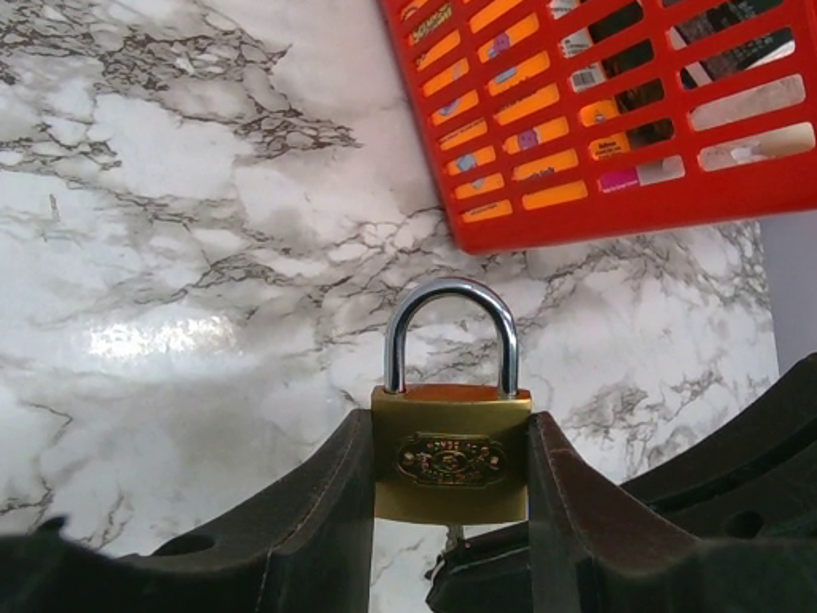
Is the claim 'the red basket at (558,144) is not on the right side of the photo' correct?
no
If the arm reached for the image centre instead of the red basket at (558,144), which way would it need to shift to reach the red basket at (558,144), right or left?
right
